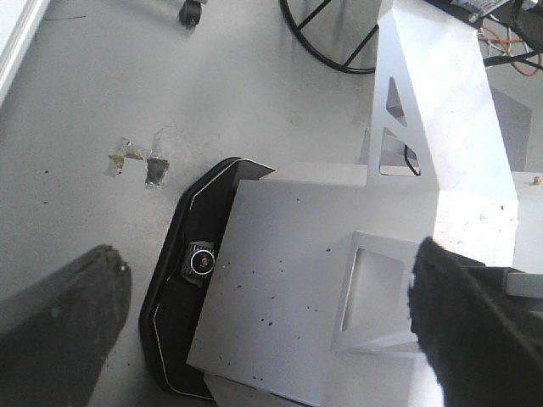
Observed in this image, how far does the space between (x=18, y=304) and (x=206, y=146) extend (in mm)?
962

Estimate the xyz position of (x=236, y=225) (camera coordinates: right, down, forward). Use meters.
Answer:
(-0.072, 0.081, 0.827)

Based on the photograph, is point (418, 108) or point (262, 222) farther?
point (262, 222)

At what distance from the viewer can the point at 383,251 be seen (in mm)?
438

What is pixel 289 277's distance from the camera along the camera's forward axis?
0.635 meters

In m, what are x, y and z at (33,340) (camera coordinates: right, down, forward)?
(-0.042, 0.027, 0.073)

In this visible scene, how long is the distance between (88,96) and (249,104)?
381mm

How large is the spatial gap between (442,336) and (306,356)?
0.502 meters

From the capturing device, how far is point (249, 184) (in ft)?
2.784

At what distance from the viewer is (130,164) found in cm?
95.2

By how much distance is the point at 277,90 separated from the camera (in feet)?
3.668

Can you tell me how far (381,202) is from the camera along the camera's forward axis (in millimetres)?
548

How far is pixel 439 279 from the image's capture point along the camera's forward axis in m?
0.090

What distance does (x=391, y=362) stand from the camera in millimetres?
457

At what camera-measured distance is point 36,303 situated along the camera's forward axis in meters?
0.077

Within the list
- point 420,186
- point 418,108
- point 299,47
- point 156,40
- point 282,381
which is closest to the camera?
point 418,108

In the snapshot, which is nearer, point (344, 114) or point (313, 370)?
point (313, 370)

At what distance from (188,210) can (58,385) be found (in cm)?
84.0

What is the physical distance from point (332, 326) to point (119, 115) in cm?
68.9

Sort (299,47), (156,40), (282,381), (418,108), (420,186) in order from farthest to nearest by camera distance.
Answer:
1. (299,47)
2. (156,40)
3. (282,381)
4. (420,186)
5. (418,108)

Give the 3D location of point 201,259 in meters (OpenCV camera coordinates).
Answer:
(-0.141, 0.150, 0.832)

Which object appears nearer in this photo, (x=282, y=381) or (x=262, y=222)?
(x=282, y=381)

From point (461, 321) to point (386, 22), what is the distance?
1.222 ft
